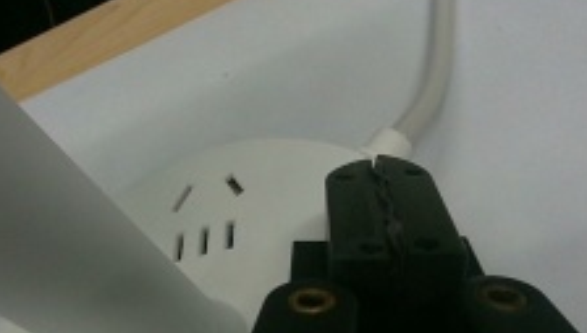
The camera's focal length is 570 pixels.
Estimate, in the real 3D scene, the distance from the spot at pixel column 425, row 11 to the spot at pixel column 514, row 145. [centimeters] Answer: Roughly 6.8 centimeters in a straight line.
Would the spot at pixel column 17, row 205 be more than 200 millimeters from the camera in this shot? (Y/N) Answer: N
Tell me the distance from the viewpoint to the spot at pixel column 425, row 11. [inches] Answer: It's 7.8 inches away.
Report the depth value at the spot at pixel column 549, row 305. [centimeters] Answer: I'd estimate 7.0 centimeters.
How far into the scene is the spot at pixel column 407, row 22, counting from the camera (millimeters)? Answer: It's about 198 millimeters away.
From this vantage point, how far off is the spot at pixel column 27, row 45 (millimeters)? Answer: Approximately 337 millimeters.
